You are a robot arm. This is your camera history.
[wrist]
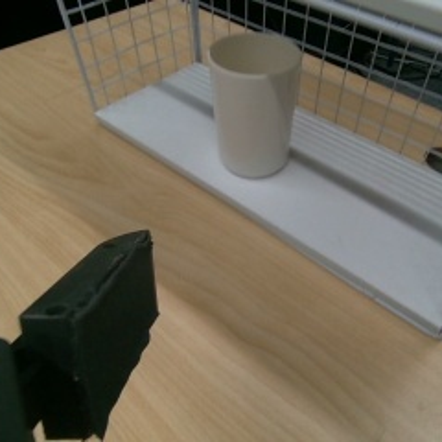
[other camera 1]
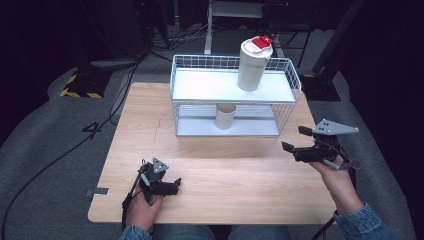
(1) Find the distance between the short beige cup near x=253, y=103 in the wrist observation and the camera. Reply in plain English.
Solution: 29.8 cm, roughly.
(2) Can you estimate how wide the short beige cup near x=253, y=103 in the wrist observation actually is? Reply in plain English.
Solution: Close to 6.6 cm.
